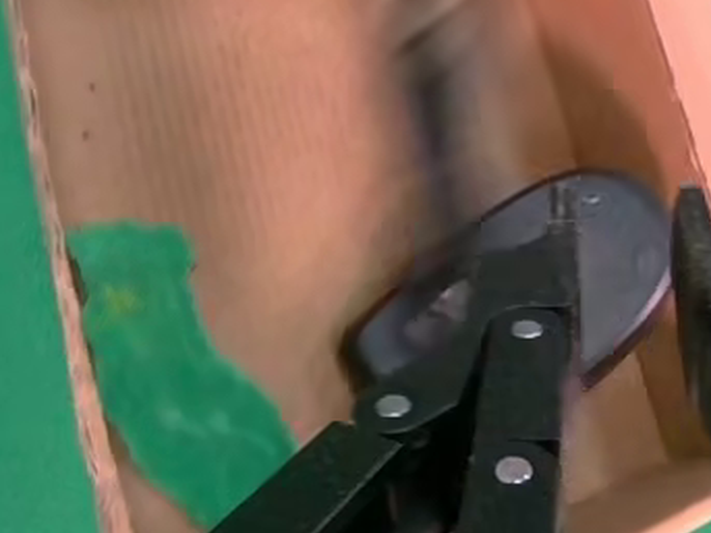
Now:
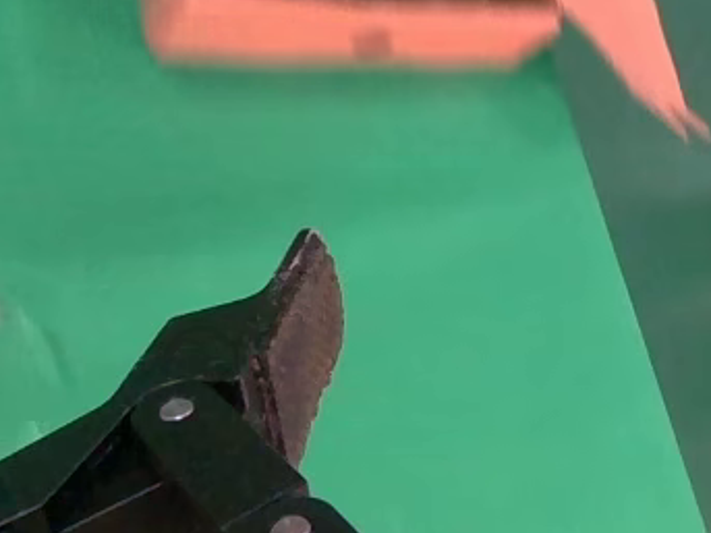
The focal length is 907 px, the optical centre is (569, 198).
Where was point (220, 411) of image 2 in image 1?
on the gripper
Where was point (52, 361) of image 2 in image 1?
out of view
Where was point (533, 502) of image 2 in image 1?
out of view
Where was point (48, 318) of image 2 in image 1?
out of view
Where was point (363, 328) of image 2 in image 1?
out of view
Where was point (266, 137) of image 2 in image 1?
out of view
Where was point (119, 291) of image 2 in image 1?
out of view
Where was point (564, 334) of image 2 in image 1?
out of view
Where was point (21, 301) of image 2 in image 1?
out of view
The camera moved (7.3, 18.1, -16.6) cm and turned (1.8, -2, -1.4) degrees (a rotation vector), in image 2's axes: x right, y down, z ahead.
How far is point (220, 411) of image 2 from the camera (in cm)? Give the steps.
Same point in image 1: it moves with the camera, so can't triangulate
Estimated depth ≈ 9.7 cm
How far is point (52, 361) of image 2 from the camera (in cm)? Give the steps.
Same point in image 1: out of view, so can't triangulate
Estimated depth ≈ 31.9 cm
